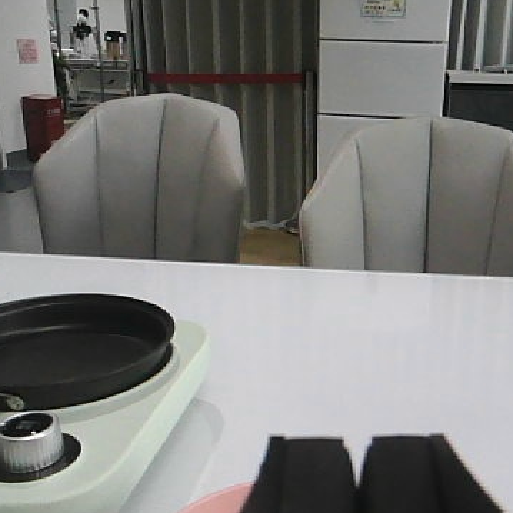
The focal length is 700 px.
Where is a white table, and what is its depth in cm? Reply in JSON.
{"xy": [490, 386], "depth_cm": 61.5}
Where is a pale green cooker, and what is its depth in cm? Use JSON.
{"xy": [77, 470], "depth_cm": 37.5}
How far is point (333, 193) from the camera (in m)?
1.295
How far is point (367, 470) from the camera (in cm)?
10.4
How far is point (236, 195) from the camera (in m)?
1.520
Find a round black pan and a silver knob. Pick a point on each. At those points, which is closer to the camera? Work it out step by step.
Round black pan: at (46, 347), depth ≈ 53.3 cm
Silver knob: at (32, 437), depth ≈ 36.9 cm
Depths: 36.9 < 53.3
Answer: silver knob
